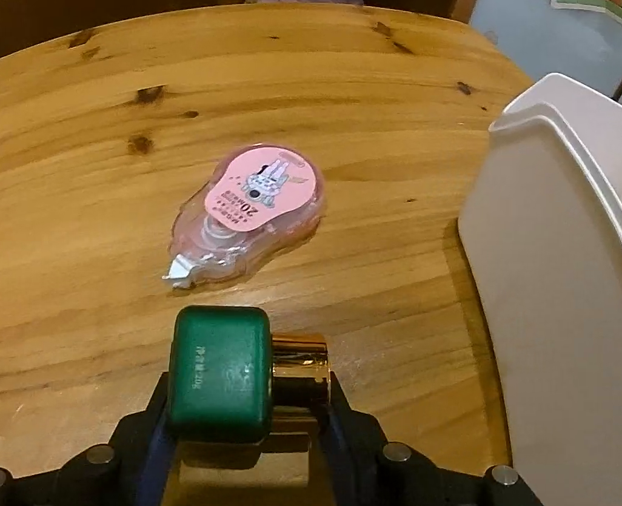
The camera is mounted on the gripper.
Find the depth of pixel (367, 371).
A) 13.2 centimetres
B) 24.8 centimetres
A
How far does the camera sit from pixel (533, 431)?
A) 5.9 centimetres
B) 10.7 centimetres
B
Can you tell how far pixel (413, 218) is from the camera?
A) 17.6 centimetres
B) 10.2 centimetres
A
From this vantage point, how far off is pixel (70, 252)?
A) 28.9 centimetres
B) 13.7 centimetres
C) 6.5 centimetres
B
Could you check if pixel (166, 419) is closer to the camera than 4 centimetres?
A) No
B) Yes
A
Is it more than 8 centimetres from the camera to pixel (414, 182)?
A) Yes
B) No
A
